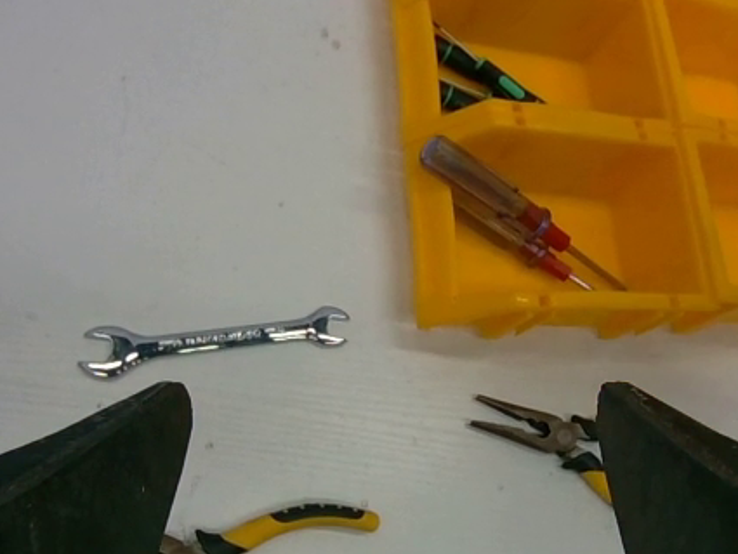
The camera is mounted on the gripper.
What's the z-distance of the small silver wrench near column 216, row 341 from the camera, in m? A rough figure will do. 0.39 m
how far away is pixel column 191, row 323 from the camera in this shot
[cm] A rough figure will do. 39 cm
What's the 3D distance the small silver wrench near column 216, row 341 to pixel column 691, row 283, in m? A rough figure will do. 0.29 m
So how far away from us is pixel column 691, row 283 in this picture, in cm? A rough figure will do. 40 cm
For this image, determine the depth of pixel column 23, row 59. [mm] 424 mm
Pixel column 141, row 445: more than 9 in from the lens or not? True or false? False
